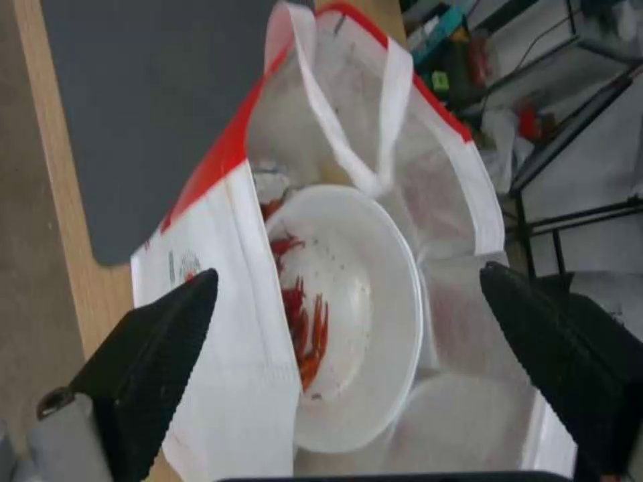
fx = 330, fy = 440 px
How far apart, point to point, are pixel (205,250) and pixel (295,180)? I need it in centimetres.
23.6 centimeters

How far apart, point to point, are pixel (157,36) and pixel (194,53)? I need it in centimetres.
4.8 centimeters

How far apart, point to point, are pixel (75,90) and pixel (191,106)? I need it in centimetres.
13.2 centimeters

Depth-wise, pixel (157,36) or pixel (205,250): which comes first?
pixel (205,250)

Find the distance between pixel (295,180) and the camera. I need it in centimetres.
44.8 centimeters

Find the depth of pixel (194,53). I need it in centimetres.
46.2 centimeters

